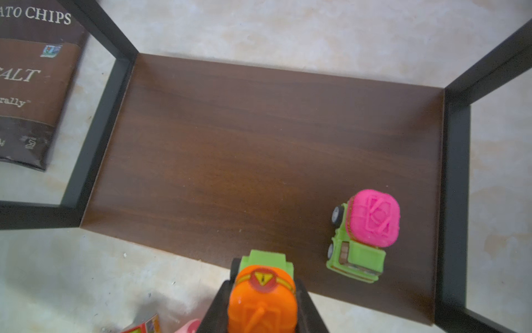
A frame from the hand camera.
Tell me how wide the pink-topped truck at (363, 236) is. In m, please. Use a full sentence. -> A gripper closing on the pink-topped truck at (363, 236) needs an opening of about 0.039 m.
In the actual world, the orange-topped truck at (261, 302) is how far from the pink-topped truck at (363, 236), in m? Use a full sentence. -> Going straight from the orange-topped truck at (261, 302) to the pink-topped truck at (363, 236) covers 0.070 m.
